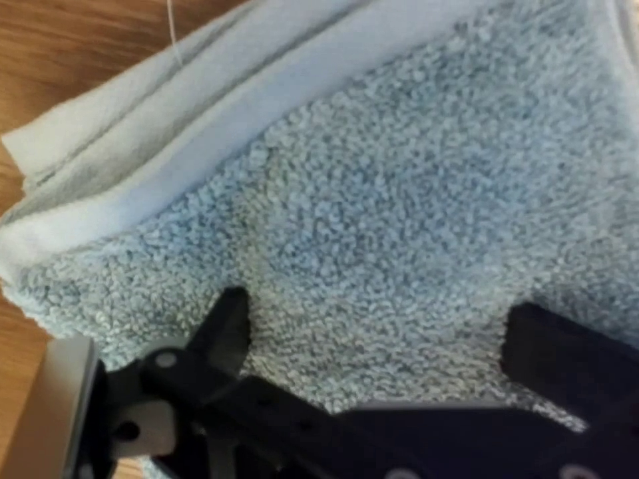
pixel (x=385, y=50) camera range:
12.3 centimetres
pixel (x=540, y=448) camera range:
7.6 centimetres
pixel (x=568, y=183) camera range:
13.1 centimetres
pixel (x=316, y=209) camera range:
13.5 centimetres
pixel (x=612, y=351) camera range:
11.8 centimetres
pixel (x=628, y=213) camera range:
13.2 centimetres
